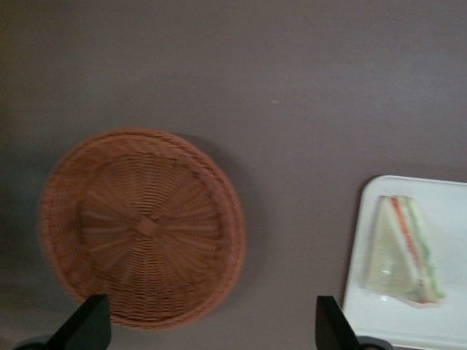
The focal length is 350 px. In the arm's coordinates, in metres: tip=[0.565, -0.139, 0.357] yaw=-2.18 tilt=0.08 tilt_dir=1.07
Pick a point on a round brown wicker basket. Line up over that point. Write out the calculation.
Round brown wicker basket: pixel (143, 226)
Spot straight below the gripper: (251, 181)
Error right in the image: about -0.161 m
Error up in the image: about -0.066 m
Image right, in the arm's axes = (cos(yaw), sin(yaw)) = (cos(-2.18), sin(-2.18)) = (-0.572, -0.820)
Image up, in the arm's axes = (-sin(yaw), cos(yaw)) = (0.820, -0.572)
Move = error right * image right + error up * image up = -0.161 * (-0.572, -0.820) + (-0.066) * (0.820, -0.572) = (0.038, 0.170) m
Target = tip + move = (0.565, -0.139) + (0.038, 0.170) = (0.603, 0.031) m
Distance to move = sqrt(0.038^2 + 0.170^2) = 0.174 m
Lined up already (within 0.02 m)? 0.174 >= 0.02, so no
